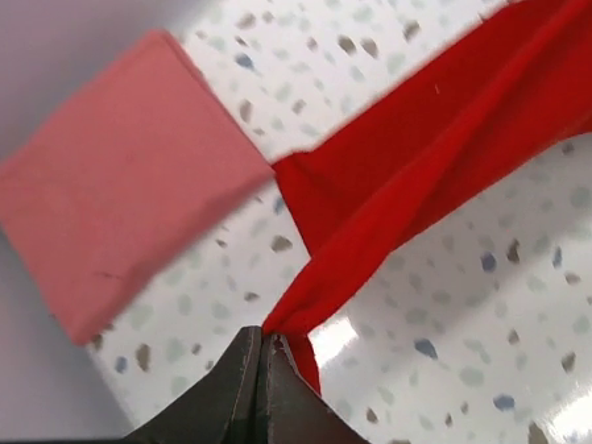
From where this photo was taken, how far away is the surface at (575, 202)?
It's roughly 42.6 cm from the lens.
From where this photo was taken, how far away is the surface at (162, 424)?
It's roughly 7.8 cm from the lens.
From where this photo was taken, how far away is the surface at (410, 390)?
It's roughly 42.3 cm from the lens.
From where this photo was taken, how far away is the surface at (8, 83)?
It's roughly 50.1 cm from the lens.
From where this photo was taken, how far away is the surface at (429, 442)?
It's roughly 41.2 cm from the lens.
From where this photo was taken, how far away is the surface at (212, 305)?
It's roughly 47.9 cm from the lens.
